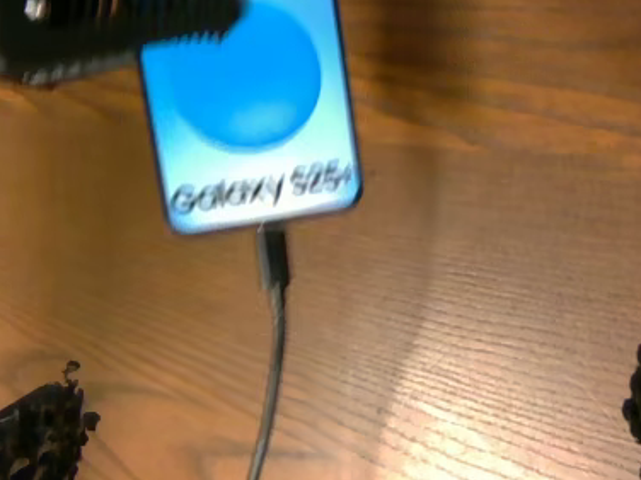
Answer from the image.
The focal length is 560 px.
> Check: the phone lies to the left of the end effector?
Yep.
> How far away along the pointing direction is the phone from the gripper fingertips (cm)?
About 12cm.
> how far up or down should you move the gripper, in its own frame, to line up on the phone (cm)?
Offset is 3cm up.
